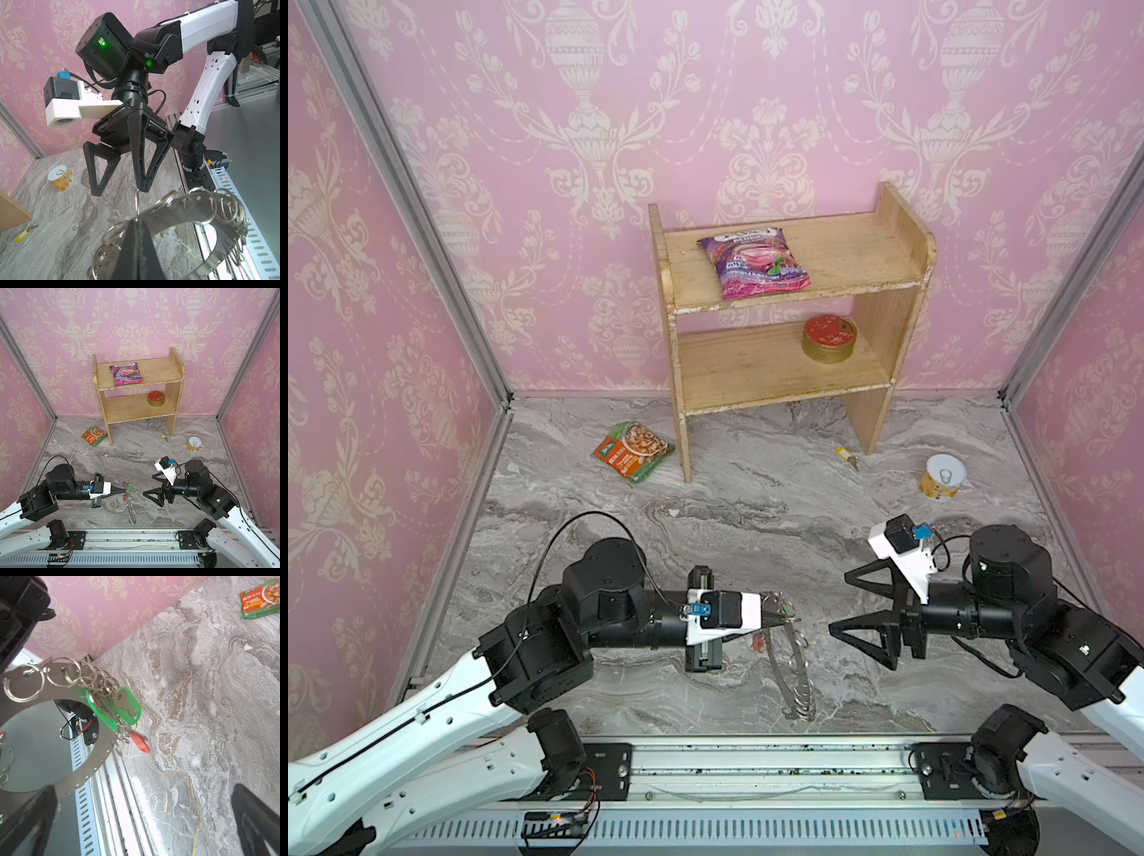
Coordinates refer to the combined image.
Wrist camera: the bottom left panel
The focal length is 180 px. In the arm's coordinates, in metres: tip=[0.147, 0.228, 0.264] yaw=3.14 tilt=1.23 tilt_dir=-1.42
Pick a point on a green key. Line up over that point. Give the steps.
Green key: at (125, 707)
Spot straight below the gripper: (207, 839)
Gap right in the image ≈ -0.015 m
Gap up in the image ≈ 0.062 m
Image right, in the arm's axes = (cos(yaw), sin(yaw)) = (cos(3.14), sin(3.14)) = (-1.000, 0.002)
Image up, in the arm's axes = (-sin(yaw), cos(yaw)) = (-0.002, -1.000)
Move = gap right × image right + gap up × image up = -0.015 × (-1.000, 0.002) + 0.062 × (-0.002, -1.000) = (0.015, -0.062) m
Goal = tip + move = (0.147, 0.228) + (0.015, -0.062) = (0.162, 0.166) m
Distance to move = √(0.015² + (-0.062)²) = 0.064 m
Lined up before moving (within 0.02 m)? 0.064 ≥ 0.02, so no
